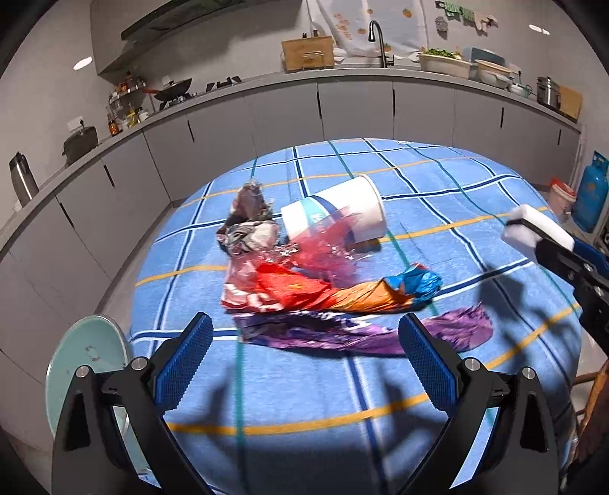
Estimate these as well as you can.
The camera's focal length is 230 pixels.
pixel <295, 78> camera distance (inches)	40.7
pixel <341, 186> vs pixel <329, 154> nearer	pixel <341, 186>
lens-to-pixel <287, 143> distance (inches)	52.4
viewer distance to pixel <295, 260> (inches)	7.4
